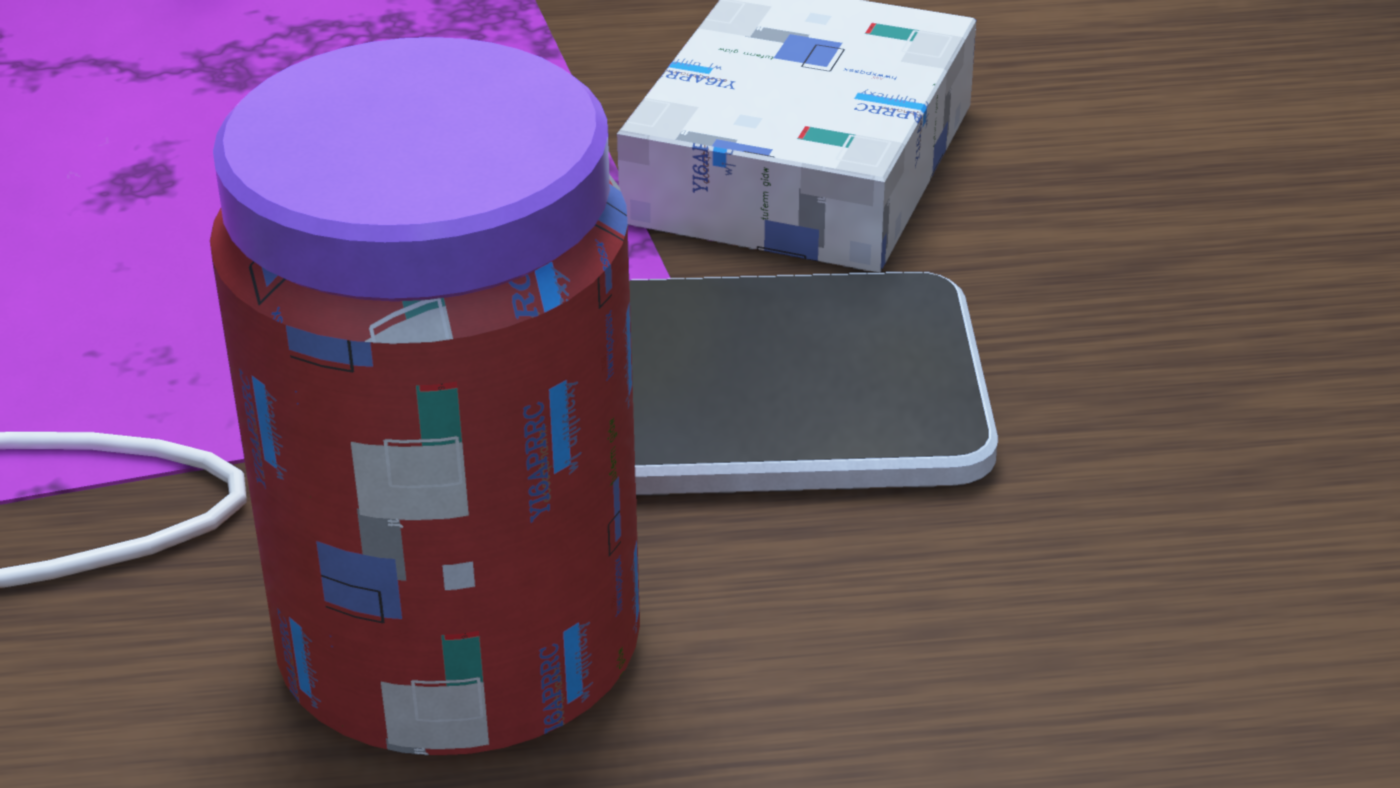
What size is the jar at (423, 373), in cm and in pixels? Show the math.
Physical size ≈ 13.5 cm
Opposite edges: (411, 38), (437, 754)
Size in the image = √((437 - 411)² + (754 - 38)²) = 716 px
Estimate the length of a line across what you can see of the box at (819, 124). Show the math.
Physical size ≈ 8.1 cm
Opposite edges: (649, 92), (945, 149)
Size in the image = √((945 - 649)² + (149 - 92)²) = 301 px
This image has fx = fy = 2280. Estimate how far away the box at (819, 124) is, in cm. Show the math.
Distance from the camera = focal length · physical size / size in the image = 2280 · 8.1 / 301 = 61.4 cm
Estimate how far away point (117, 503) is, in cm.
50.7
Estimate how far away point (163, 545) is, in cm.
49.0
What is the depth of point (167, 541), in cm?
49.1
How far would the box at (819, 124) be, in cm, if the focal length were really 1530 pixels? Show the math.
Distance from the camera = focal length · physical size / size in the image = 1530 · 8.1 / 301 = 41.2 cm
